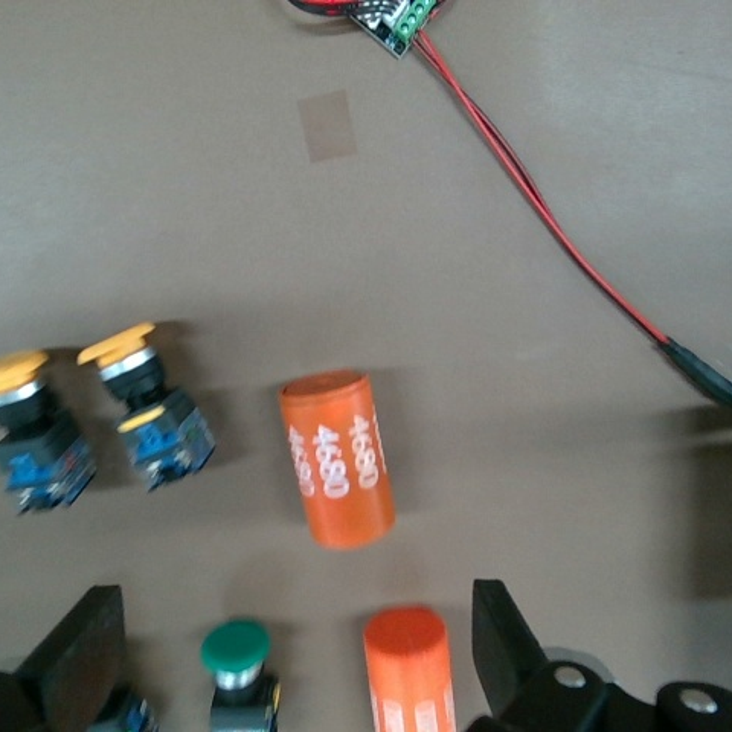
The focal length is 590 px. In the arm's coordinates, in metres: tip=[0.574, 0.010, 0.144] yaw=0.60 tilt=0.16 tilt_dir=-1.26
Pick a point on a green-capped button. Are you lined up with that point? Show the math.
Green-capped button: at (237, 656)
Where the gripper would land: (327, 445)
Error right in the image ≈ -0.055 m
Error up in the image ≈ -0.127 m
Image right, in the arm's axes = (cos(yaw), sin(yaw)) = (cos(0.60), sin(0.60)) = (0.825, 0.565)
Image up, in the arm's axes = (-sin(yaw), cos(yaw)) = (-0.565, 0.825)
Move = error right · image right + error up · image up = -0.055 · (0.825, 0.565) + (-0.127) · (-0.565, 0.825) = (0.026, -0.136) m
New position = tip + move = (0.574, 0.010) + (0.026, -0.136) = (0.600, -0.126) m
Length of the move = √(0.026² + (-0.136)²) = 0.138 m
Lined up (within 0.02 m)? 0.138 ≥ 0.02, so no
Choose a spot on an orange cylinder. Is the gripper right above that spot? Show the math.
Orange cylinder: at (412, 668)
Where the gripper would land: (327, 445)
Error right in the image ≈ 0.041 m
Error up in the image ≈ -0.123 m
Image right, in the arm's axes = (cos(yaw), sin(yaw)) = (cos(0.60), sin(0.60)) = (0.825, 0.565)
Image up, in the arm's axes = (-sin(yaw), cos(yaw)) = (-0.565, 0.825)
Move = error right · image right + error up · image up = 0.041 · (0.825, 0.565) + (-0.123) · (-0.565, 0.825) = (0.103, -0.078) m
New position = tip + move = (0.574, 0.010) + (0.103, -0.078) = (0.677, -0.068) m
Length of the move = √(0.103² + (-0.078)²) = 0.129 m
Lined up (within 0.02 m)? 0.129 ≥ 0.02, so no
